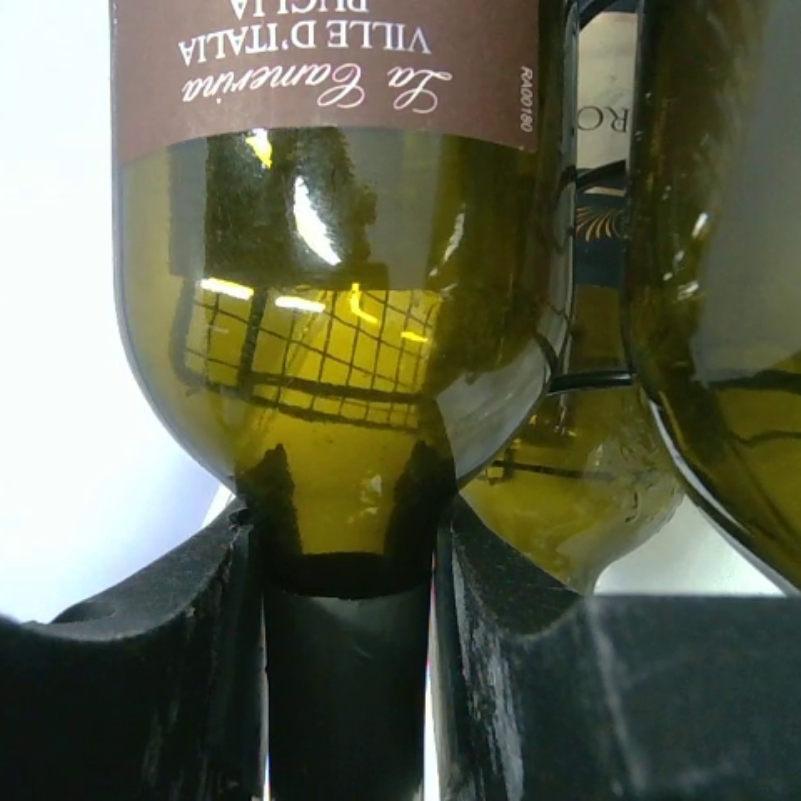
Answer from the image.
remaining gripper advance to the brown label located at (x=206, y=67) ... 10mm
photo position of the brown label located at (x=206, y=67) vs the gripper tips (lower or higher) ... higher
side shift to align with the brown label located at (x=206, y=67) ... 18mm left
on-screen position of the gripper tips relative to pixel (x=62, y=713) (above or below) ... above
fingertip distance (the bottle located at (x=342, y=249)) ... 73mm
